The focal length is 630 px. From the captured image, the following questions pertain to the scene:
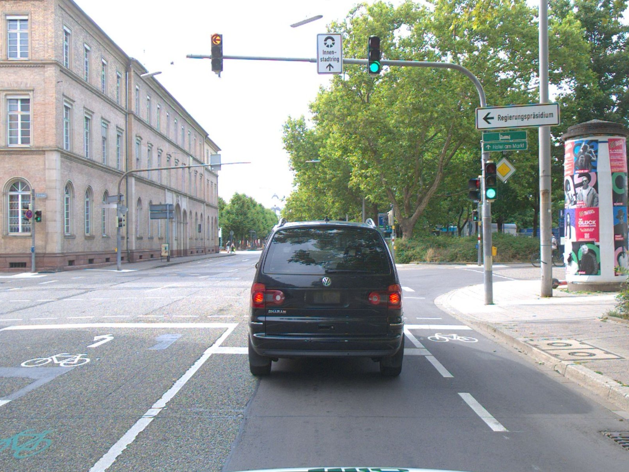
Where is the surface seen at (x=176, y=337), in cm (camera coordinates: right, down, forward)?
(-215, 150, 991)

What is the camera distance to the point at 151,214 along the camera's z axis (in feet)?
166

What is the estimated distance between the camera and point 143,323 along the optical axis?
11.8 meters

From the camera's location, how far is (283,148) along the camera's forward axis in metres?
58.9

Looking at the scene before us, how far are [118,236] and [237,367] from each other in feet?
121

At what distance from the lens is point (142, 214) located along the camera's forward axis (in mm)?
47414

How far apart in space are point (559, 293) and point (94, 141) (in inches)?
1186

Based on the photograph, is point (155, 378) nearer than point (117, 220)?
Yes

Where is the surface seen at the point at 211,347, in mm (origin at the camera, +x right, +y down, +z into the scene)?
(-1454, 1500, 8981)

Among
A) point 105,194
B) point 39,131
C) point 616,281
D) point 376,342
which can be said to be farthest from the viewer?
point 105,194

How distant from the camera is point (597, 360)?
299 inches

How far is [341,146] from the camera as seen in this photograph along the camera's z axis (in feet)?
145

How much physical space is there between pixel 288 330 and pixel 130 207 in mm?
40400

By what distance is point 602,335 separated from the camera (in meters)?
9.16

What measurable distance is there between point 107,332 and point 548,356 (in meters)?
6.86

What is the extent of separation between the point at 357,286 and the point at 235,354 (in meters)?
2.81

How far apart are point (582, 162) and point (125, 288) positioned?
45.7 ft

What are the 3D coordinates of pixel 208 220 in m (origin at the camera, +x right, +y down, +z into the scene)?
(-13.30, -1.82, 80.00)

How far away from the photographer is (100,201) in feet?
128

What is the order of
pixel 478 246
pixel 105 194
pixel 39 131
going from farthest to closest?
pixel 105 194, pixel 478 246, pixel 39 131

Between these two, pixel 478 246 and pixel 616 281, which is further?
pixel 478 246

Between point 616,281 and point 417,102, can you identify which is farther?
point 417,102

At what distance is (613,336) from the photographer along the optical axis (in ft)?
29.9
